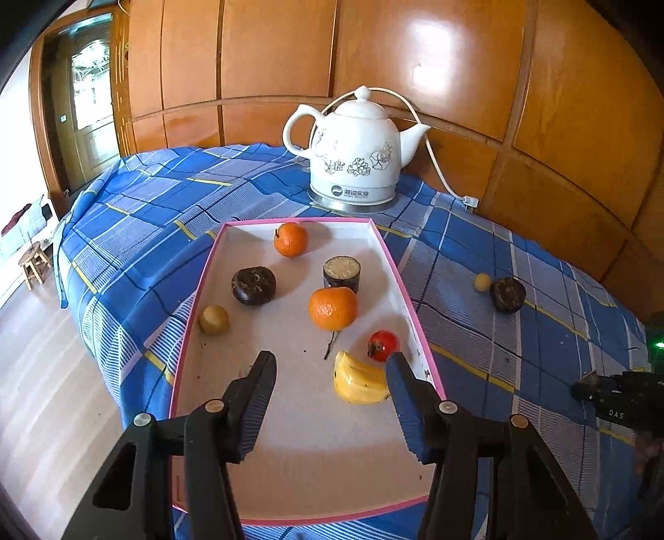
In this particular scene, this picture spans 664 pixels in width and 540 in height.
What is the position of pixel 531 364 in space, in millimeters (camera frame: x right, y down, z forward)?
(225, 83, 211)

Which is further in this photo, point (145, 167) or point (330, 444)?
point (145, 167)

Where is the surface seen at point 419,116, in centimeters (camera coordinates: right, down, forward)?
(17.8, -34.7, 40.1)

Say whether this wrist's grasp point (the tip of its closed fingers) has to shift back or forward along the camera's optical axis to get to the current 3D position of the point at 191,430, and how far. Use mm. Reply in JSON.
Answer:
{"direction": "back", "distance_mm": 71}

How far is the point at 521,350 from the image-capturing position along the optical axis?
0.223m

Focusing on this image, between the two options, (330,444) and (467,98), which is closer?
(330,444)

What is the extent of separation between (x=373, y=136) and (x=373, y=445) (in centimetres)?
36.0

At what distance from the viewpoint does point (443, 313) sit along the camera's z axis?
24.8cm

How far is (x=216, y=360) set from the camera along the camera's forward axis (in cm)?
19.1

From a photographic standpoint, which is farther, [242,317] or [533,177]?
[533,177]

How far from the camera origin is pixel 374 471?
14.0cm

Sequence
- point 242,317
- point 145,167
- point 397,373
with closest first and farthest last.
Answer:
point 397,373
point 242,317
point 145,167

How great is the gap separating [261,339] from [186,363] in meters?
0.068

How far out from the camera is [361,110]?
0.994 feet

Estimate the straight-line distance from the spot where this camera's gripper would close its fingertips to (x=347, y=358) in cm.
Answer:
4.3

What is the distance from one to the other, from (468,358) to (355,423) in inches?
4.98

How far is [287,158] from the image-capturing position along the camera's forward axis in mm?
549

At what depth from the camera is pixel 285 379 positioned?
0.611 ft

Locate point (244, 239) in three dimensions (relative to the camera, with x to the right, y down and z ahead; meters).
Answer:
(-0.107, -0.062, 0.301)

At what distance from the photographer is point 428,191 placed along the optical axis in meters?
0.476

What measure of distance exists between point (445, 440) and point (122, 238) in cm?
47.5

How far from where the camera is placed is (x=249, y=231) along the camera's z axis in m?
0.299

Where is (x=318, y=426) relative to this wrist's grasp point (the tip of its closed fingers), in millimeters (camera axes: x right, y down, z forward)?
(-8, 62, 32)

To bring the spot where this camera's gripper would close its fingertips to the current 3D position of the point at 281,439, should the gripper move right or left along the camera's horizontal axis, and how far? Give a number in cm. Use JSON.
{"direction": "left", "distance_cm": 3.4}

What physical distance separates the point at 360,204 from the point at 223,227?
0.206 meters

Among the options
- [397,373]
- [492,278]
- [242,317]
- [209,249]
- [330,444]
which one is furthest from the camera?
[492,278]

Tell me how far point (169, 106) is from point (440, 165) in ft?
3.147
